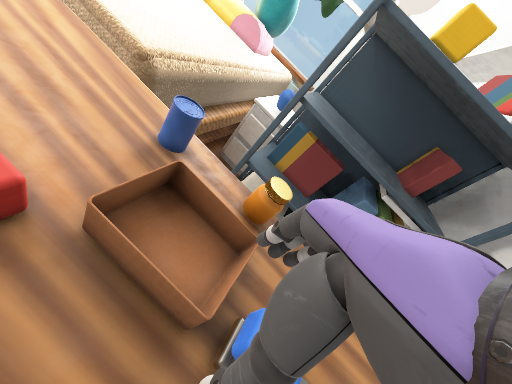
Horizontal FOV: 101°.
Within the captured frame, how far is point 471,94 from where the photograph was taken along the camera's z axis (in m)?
0.66

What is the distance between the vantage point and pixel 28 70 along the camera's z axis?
12.83 inches

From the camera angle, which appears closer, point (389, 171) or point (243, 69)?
point (389, 171)

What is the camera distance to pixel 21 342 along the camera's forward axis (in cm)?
17.6

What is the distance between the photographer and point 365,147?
3.454 feet

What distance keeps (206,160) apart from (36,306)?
0.33m

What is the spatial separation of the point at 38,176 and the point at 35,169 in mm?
11

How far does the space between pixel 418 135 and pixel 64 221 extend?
1391 millimetres

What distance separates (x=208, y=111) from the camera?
53.86 inches

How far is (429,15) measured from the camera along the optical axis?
2161 mm

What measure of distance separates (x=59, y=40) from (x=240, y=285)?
0.56 metres

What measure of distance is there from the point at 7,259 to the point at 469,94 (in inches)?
42.77

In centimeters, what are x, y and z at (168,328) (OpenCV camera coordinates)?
(-10.1, 15.8, 24.2)

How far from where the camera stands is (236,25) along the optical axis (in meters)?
1.72

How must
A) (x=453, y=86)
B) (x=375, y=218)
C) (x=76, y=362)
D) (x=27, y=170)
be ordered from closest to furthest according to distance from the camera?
1. (x=375, y=218)
2. (x=76, y=362)
3. (x=27, y=170)
4. (x=453, y=86)

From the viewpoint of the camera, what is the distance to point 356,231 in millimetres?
78

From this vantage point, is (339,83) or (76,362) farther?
(339,83)

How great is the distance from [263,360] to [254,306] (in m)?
0.27

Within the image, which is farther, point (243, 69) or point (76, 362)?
point (243, 69)

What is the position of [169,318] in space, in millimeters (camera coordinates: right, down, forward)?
(-102, 150, 249)

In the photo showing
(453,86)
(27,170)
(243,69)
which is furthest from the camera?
(243,69)

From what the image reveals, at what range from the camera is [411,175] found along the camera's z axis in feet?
3.43

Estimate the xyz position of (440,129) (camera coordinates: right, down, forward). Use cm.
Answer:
(91.2, -30.9, 103.7)
